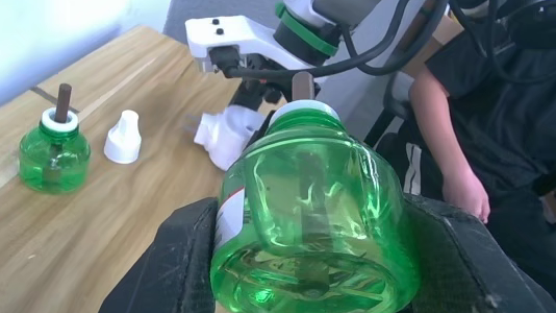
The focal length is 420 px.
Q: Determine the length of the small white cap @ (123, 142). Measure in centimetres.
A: Estimated 4.3 centimetres.
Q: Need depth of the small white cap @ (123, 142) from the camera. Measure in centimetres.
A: I'd say 32.7 centimetres.
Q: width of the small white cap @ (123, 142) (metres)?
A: That'd be about 0.025 metres.
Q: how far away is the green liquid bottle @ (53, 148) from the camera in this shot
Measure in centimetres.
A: Its depth is about 27.1 centimetres.
